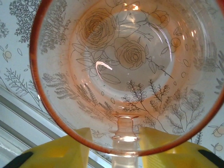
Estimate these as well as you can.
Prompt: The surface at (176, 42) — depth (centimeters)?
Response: Its depth is about 12 centimeters.

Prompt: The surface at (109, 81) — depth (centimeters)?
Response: Its depth is about 14 centimeters.

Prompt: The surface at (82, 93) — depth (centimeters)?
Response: Its depth is about 15 centimeters.

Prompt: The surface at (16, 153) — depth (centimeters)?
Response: Its depth is about 17 centimeters.

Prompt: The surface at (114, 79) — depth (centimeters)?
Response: Its depth is about 14 centimeters.

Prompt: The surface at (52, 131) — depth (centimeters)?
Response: Its depth is about 16 centimeters.

